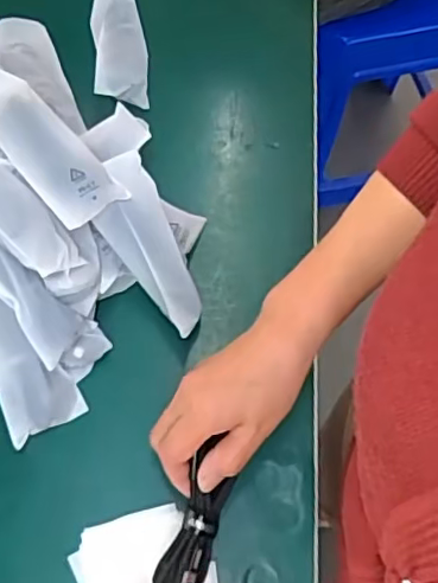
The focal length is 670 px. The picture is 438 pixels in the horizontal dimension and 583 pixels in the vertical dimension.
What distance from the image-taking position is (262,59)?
1.108 meters

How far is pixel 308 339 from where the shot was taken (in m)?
0.436

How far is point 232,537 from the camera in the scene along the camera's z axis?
512mm

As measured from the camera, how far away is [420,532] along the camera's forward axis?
23.3 cm

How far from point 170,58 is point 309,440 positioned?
0.794m

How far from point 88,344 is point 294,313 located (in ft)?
0.591

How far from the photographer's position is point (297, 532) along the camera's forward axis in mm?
510

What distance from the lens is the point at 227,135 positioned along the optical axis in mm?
631

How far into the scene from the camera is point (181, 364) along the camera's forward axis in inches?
21.88

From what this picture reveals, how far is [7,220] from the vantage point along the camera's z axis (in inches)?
19.15

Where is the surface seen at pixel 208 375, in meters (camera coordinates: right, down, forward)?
(-0.008, 0.054, 0.450)

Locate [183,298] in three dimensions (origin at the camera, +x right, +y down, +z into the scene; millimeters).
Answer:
(-29, 3, 525)

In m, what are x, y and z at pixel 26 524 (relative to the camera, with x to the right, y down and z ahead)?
(-0.145, 0.172, 0.508)

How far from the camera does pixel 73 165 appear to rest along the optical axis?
511 mm
